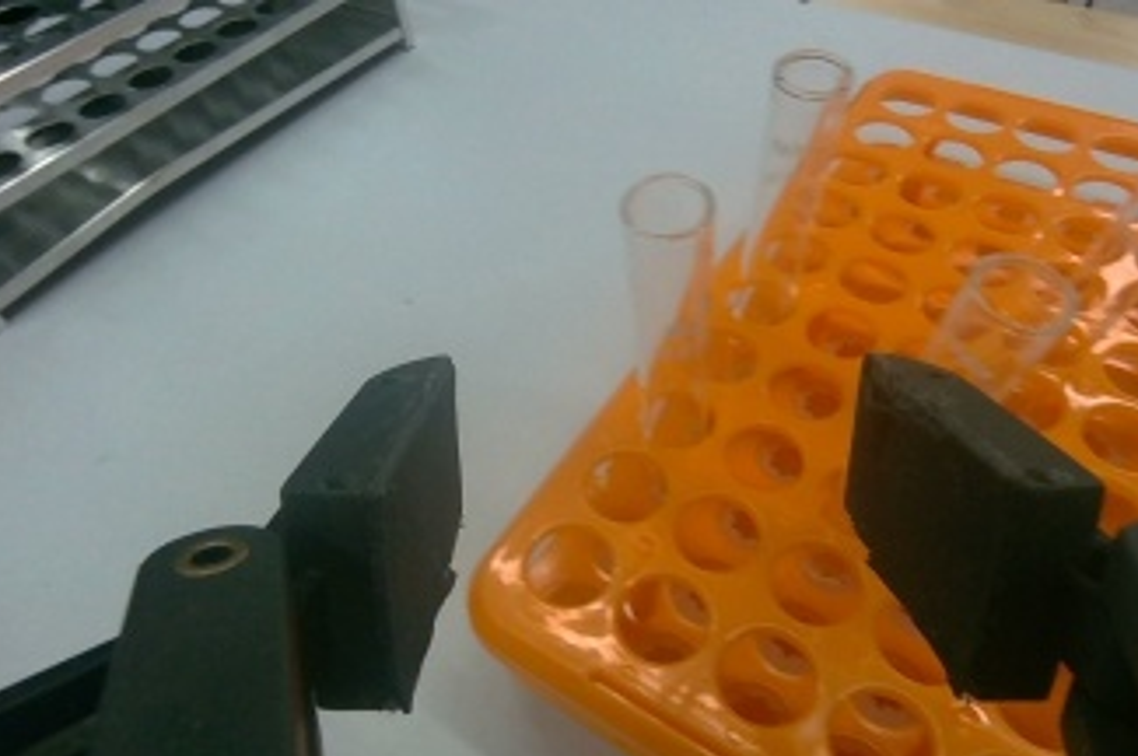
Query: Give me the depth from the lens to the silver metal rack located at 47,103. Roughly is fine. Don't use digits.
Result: Twenty-nine centimetres.
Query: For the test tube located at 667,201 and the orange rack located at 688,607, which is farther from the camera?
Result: The orange rack.
